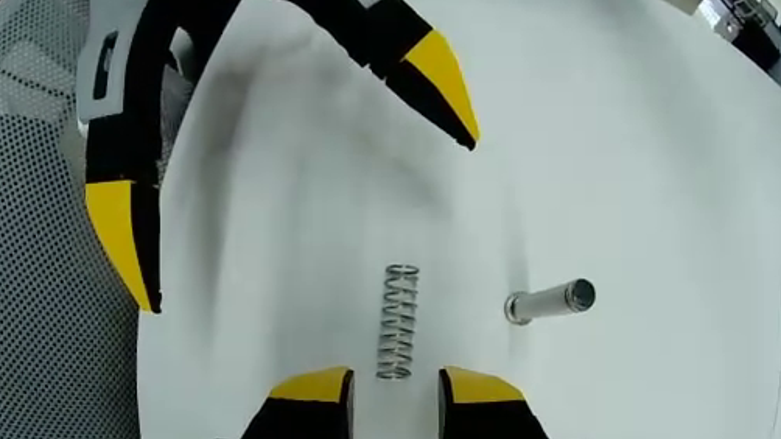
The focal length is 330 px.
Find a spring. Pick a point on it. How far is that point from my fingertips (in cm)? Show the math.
Where the fingertips would meet: at (394, 376), depth ≈ 12.5 cm
Spring: at (397, 327), depth ≈ 14.3 cm
Ahead = object depth - fingertip depth = 14.3 - 12.5 = 1.8 cm
Right of the fingertips ≈ 0.2 cm
Down from the fingertips ≈ -1.6 cm
Straight-line distance = sqrt(ahead^2 + right^2 + down^2) = sqrt(1.8^2 + 0.2^2 + (-1.6)^2) = 2.4 cm
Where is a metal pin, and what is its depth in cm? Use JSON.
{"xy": [574, 296], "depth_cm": 9.1}
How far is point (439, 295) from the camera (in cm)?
15.0
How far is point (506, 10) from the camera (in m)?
0.223
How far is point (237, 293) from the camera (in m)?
0.150
